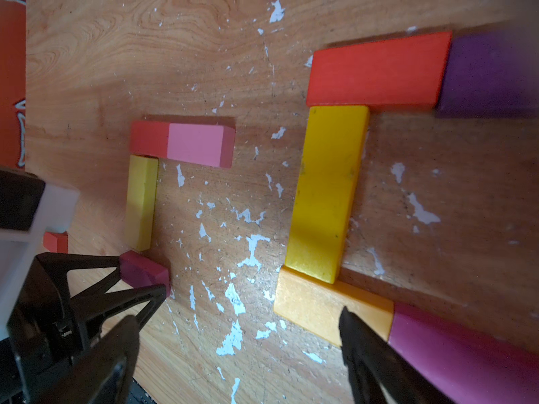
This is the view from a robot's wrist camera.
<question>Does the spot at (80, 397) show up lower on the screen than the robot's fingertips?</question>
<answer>Yes.</answer>
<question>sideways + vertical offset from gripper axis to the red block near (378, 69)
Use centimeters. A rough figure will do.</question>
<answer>Move the gripper 7cm to the right and 9cm up.</answer>
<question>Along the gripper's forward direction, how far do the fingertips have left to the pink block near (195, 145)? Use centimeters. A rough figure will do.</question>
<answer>Still 11cm.</answer>
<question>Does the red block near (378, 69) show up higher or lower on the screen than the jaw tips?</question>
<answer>The red block near (378, 69) is higher in the camera image.</answer>
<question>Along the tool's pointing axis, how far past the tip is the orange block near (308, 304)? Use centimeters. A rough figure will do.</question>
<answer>3cm or so.</answer>
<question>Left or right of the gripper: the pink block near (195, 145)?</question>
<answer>Left.</answer>
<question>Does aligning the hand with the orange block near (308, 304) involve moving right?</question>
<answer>yes</answer>
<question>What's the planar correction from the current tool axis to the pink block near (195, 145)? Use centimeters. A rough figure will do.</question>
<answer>It's 4cm to the left and 4cm up.</answer>
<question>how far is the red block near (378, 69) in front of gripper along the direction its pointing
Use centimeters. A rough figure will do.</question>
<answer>6cm.</answer>
